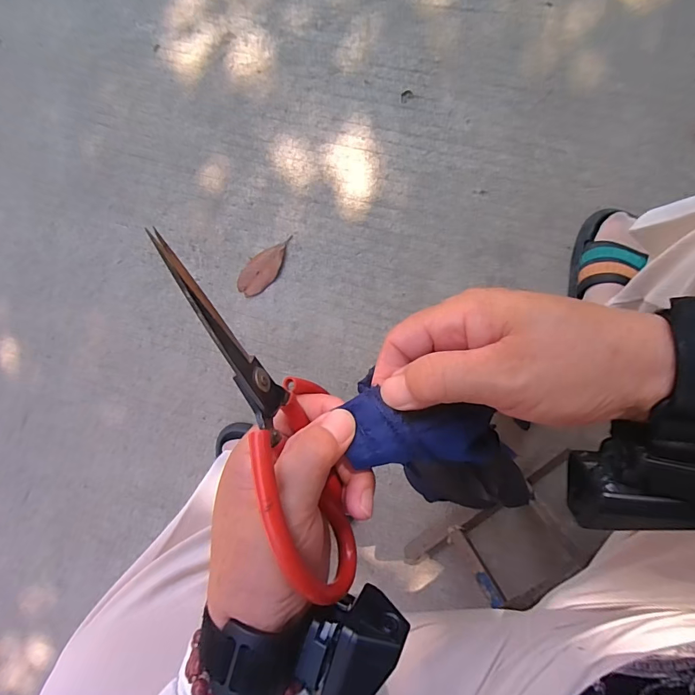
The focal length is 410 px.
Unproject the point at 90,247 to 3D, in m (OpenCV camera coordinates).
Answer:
(-0.518, -0.201, 0.819)

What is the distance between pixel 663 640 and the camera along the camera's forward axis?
0.245 metres

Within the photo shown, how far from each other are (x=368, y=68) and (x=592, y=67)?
0.376 m

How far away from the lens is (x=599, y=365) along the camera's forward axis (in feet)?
0.528

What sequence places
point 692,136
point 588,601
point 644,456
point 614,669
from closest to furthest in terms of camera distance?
point 644,456, point 614,669, point 588,601, point 692,136

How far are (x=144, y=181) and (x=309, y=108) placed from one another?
1.171ft

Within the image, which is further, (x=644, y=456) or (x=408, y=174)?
(x=408, y=174)

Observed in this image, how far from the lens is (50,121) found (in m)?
0.861

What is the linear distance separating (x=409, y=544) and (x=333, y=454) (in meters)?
0.613

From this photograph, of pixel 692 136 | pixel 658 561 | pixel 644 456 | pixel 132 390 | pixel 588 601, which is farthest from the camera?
pixel 132 390

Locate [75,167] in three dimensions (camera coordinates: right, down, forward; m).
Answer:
(-0.561, -0.371, 0.839)

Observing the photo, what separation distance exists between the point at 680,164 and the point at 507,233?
28.1 cm

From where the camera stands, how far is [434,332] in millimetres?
196

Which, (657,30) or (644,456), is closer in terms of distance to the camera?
(644,456)

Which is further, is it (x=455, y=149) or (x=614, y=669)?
(x=455, y=149)

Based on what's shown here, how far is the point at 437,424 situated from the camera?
8.16 inches

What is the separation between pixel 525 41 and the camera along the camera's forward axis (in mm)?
685

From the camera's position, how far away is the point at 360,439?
20.7cm

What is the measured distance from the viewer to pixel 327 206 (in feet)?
2.440

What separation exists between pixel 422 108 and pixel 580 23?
0.285m

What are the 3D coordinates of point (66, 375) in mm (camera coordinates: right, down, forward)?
(-588, 59, 852)

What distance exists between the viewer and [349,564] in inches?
8.73

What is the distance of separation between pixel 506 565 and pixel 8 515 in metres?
0.991
